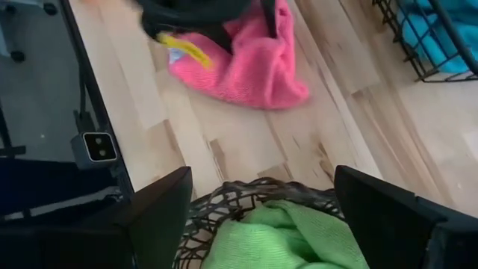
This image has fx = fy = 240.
which is further from the gripper's fingertips, the pink cloth located at (x=248, y=79) or the green towel located at (x=287, y=236)? give the object's name.
the pink cloth
To land on the pink cloth located at (x=248, y=79), should the teal towel located at (x=465, y=16) move up or down on screen?
down
Which way, left or right, should the teal towel located at (x=465, y=16) be dragged across the image to reach the pink cloth located at (x=248, y=79)?
left
